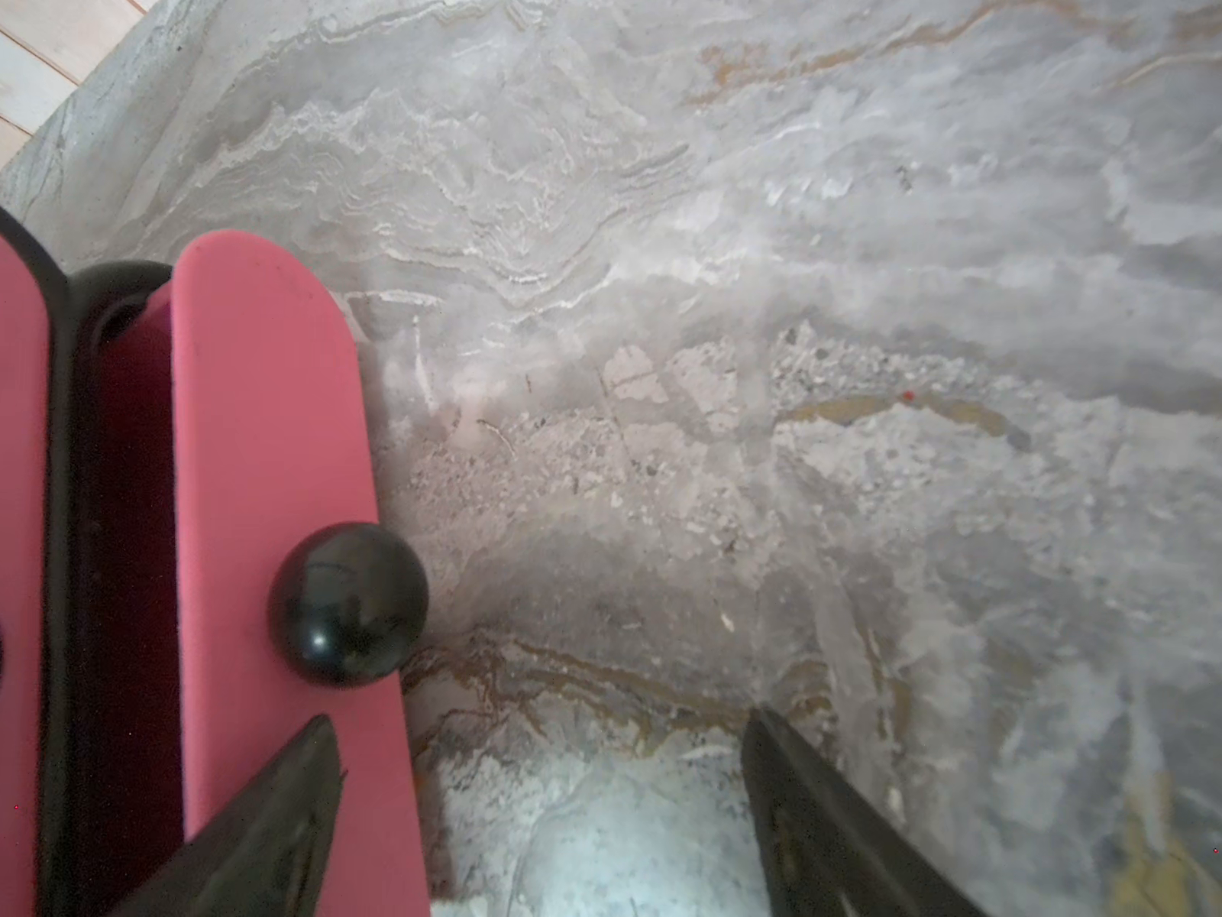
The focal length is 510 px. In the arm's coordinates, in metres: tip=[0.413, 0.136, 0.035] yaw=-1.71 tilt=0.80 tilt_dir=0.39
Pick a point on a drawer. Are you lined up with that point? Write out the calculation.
Drawer: at (273, 399)
Where the gripper would land if it went straight down: (597, 714)
Offset right in the image: about -0.060 m
Offset up in the image: about 0.064 m
Image right, in the arm's axes = (cos(yaw), sin(yaw)) = (cos(-1.71), sin(-1.71)) = (-0.139, -0.990)
Image up, in the arm's axes = (-sin(yaw), cos(yaw)) = (0.990, -0.139)
Move = offset right * image right + offset up * image up = -0.060 * (-0.139, -0.990) + 0.064 * (0.990, -0.139) = (0.072, 0.051) m
Target = tip + move = (0.413, 0.136) + (0.072, 0.051) = (0.485, 0.187) m
Distance to move = sqrt(0.072^2 + 0.051^2) = 0.088 m
Lined up (within 0.02 m)? 0.088 >= 0.02, so no
